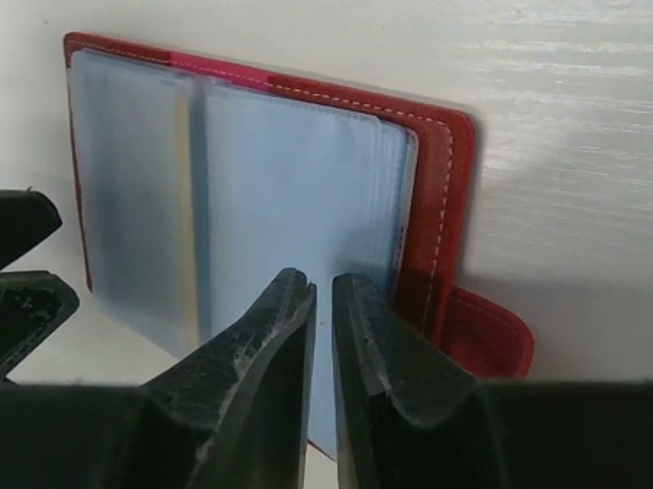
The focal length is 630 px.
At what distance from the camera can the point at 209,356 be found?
0.297 ft

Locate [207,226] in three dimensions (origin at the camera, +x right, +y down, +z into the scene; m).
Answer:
(-0.036, -0.006, 0.188)

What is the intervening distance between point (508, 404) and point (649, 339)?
0.105 meters

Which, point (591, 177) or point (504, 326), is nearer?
point (591, 177)

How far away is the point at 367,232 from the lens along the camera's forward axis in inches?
5.94

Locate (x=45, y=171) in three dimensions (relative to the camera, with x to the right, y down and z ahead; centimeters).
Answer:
(-12.2, -3.2, 27.0)

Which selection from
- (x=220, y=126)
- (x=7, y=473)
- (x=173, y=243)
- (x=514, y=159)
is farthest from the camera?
(x=173, y=243)

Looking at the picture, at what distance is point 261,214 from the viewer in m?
0.172

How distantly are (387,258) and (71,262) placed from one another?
17.8 centimetres

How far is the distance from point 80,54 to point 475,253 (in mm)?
151

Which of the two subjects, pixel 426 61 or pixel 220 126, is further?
pixel 220 126

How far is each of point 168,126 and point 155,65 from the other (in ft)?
0.065

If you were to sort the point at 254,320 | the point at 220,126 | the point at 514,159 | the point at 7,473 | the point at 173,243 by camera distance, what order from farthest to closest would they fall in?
the point at 173,243 → the point at 220,126 → the point at 514,159 → the point at 254,320 → the point at 7,473

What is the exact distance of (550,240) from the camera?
0.130 metres

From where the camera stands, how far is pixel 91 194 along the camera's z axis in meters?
0.228

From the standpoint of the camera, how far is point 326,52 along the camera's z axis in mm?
153

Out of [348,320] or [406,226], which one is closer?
[348,320]

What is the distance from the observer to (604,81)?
0.374 ft

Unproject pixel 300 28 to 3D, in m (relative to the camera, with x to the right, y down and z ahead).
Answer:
(-0.007, -0.055, 0.156)

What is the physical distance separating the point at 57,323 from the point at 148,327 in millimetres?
51

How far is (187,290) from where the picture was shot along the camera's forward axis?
0.670 ft

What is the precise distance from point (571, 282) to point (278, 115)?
8.1 cm

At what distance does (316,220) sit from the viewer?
0.160 metres
